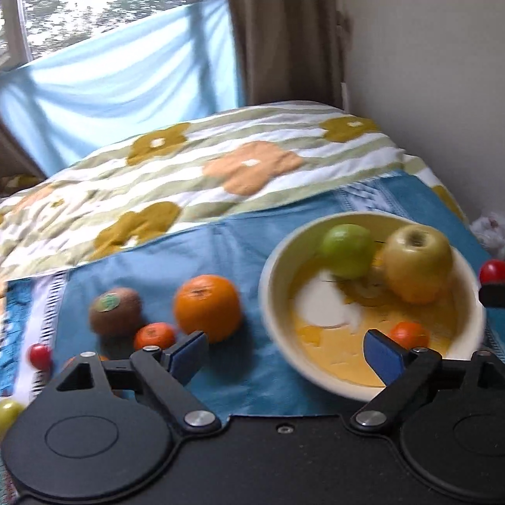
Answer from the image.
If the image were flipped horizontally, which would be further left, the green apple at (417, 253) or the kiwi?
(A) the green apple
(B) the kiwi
A
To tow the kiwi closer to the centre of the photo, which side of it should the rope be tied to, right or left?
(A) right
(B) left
A
